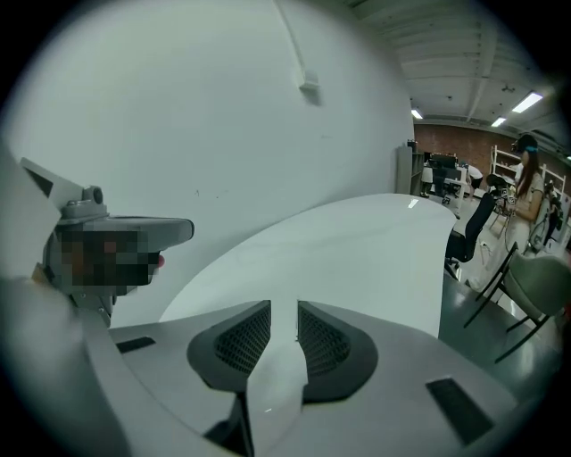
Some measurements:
closest to lens, the point at 393,311 or the point at 194,313: the point at 393,311
which farther the point at 272,159 vs the point at 183,203: the point at 272,159
depth at the point at 278,305: 0.241 m
true distance the point at 383,157 to the point at 183,203: 1.272 m
the point at 183,266 to the point at 278,305 dist: 0.400 m
the point at 183,266/the point at 383,157 farther from lens: the point at 383,157
the point at 194,313 → the point at 393,311 length: 0.394 m
